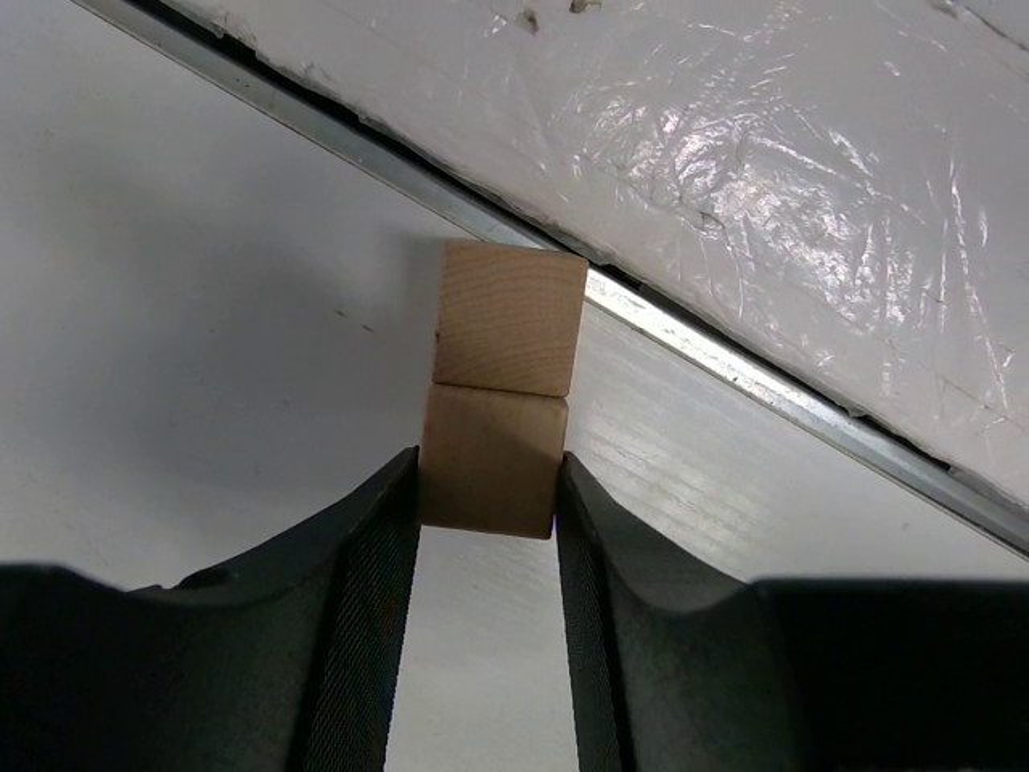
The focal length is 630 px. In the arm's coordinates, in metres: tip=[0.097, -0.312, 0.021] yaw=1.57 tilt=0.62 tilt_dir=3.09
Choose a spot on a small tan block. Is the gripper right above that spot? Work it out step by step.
Small tan block: at (491, 451)
Going straight down, the gripper lands at: (487, 464)
Error right in the image ≈ 0.001 m
Error up in the image ≈ 0.008 m
Image right, in the arm's axes = (cos(yaw), sin(yaw)) = (cos(1.57), sin(1.57)) = (0.001, 1.000)
Image up, in the arm's axes = (-sin(yaw), cos(yaw)) = (-1.000, 0.001)
Move = error right · image right + error up · image up = 0.001 · (0.001, 1.000) + 0.008 · (-1.000, 0.001) = (-0.008, 0.001) m
Target = tip + move = (0.097, -0.312) + (-0.008, 0.001) = (0.089, -0.311) m
Length of the move = √((-0.008)² + 0.001²) = 0.008 m
Lined up (within 0.02 m)? 0.008 < 0.02, so yes
